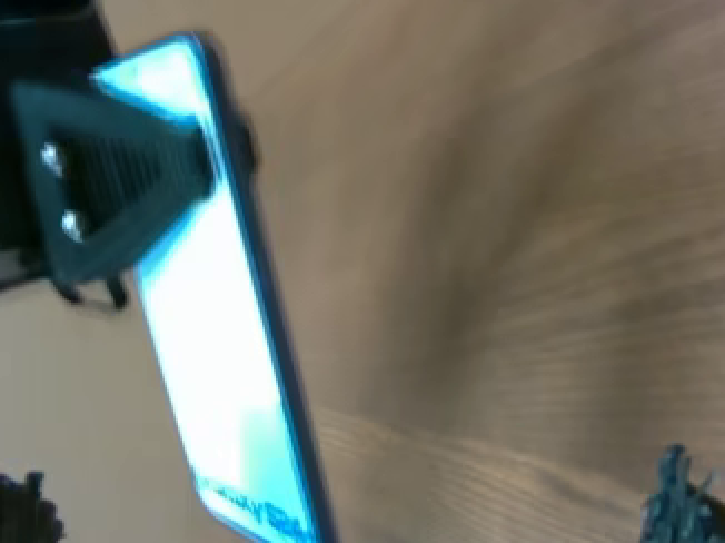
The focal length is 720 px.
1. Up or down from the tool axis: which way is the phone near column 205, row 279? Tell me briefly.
Shift down.
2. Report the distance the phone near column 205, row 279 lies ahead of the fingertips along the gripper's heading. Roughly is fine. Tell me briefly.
Close to 109 mm.
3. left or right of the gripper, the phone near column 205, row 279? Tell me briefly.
Left.
